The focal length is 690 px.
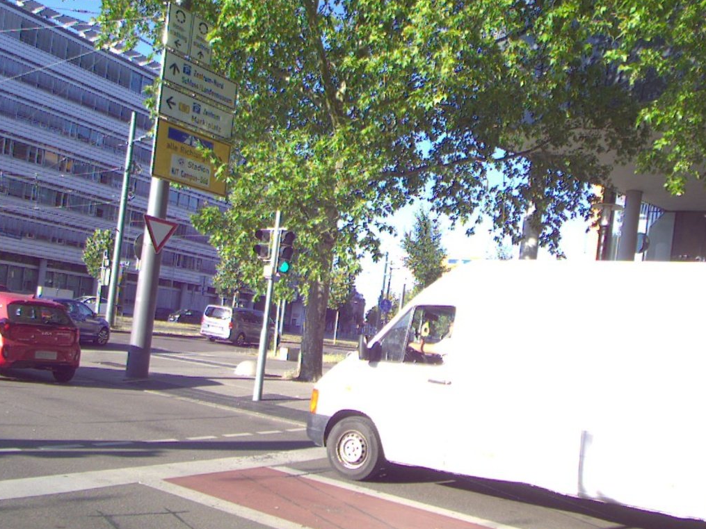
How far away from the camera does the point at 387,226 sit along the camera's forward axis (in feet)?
52.8

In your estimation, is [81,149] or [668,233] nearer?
[668,233]

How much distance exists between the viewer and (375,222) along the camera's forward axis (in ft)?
53.1

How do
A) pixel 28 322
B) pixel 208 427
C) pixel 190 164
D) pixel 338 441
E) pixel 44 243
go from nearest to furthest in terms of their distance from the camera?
pixel 338 441 < pixel 208 427 < pixel 28 322 < pixel 190 164 < pixel 44 243

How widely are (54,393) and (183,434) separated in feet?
11.3

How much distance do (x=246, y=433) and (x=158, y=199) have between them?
69337 mm

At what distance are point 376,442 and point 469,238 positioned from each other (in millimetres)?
11446

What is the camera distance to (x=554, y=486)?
625 centimetres

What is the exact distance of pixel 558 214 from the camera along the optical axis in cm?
1991

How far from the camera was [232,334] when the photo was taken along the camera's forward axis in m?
33.1

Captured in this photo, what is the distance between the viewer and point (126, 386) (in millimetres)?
13744

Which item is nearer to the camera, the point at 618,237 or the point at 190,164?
the point at 190,164

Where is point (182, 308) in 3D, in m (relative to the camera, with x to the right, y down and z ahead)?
(-19.79, 5.01, 79.88)

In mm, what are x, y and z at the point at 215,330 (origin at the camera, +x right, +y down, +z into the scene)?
(-6641, 3088, 33166)

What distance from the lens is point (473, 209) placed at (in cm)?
1836

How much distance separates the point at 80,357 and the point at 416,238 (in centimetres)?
2765

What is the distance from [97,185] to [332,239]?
189 feet

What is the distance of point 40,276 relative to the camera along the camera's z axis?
213ft

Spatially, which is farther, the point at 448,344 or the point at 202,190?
the point at 202,190

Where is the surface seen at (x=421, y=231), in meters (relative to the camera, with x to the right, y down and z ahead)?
(3.87, -1.76, 39.01)

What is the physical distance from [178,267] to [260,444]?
72169 millimetres

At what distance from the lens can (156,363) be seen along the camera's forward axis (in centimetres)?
1888

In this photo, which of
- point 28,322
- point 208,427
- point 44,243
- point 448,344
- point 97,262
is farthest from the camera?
point 44,243
